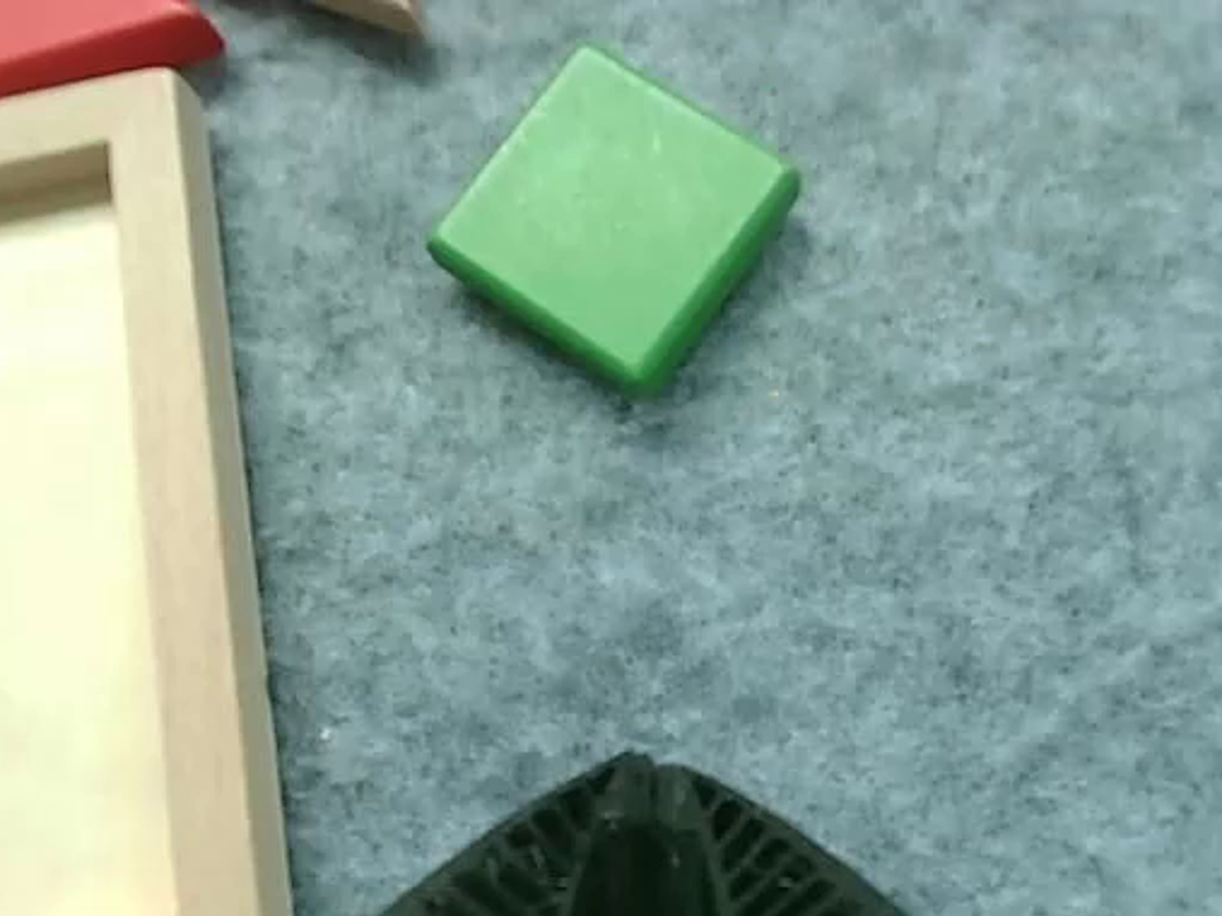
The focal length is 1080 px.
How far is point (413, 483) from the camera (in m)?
0.146
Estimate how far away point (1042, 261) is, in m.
0.145
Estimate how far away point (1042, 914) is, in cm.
13.2
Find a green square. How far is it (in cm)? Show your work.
Position in the image: (611, 215)
Opposite edges: (534, 331), (696, 106)
Apparent size = sqrt((696 - 534)**2 + (331 - 106)**2) = 277 px
Real size ~ 3.6 cm
Depth = focal length * real size / apparent size = 1080 * 3.6 / 277 = 14.0 cm
